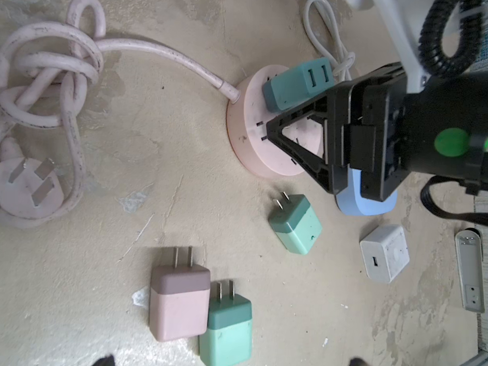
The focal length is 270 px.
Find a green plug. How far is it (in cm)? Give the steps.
Location: (295, 223)
Endpoints: (277, 236), (313, 210)
Span in pixels = √((313 - 277)² + (236 - 210)²) = 44 px
Actual span ≈ 4.4 cm
Depth = focal length · actual span / span in pixels = 270 · 4.4 / 44 = 27.0 cm
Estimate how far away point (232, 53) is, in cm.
26.2
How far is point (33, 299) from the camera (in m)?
0.17
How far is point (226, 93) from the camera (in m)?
0.24
